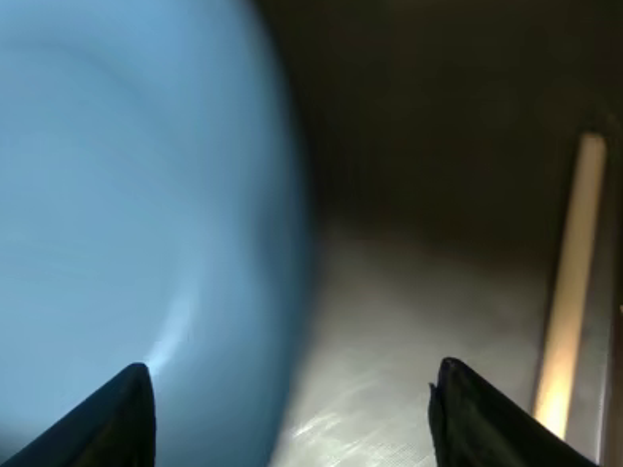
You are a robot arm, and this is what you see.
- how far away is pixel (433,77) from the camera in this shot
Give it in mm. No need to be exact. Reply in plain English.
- Relative to the camera, pixel (433,77) sits at a depth of 126 mm.
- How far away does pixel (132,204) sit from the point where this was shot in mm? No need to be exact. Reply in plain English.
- The camera is separated from pixel (132,204) by 145 mm.
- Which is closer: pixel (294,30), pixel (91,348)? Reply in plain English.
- In the comparison between pixel (294,30) and pixel (91,348), the closer to the camera is pixel (294,30).
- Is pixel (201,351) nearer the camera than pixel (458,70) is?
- No.
